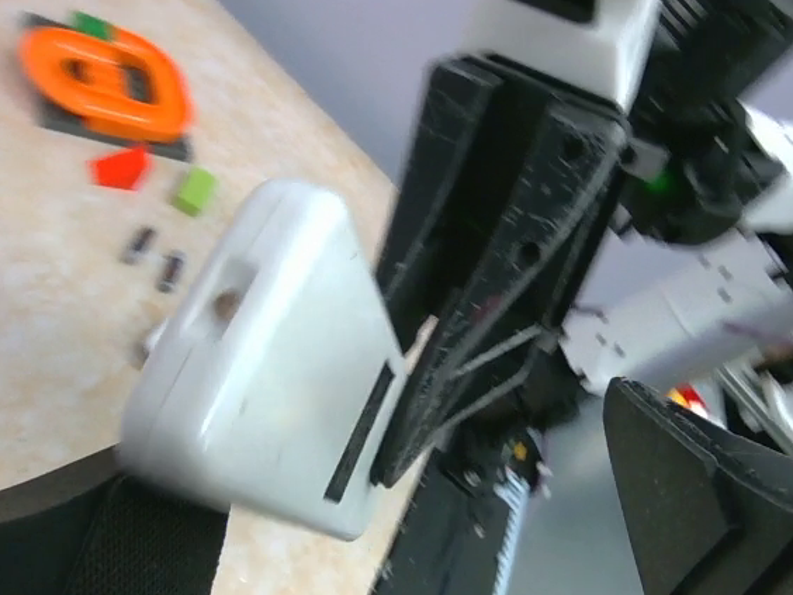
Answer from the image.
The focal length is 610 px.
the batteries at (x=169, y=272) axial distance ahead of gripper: 27 centimeters.
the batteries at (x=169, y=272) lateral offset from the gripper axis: 22 centimeters left.
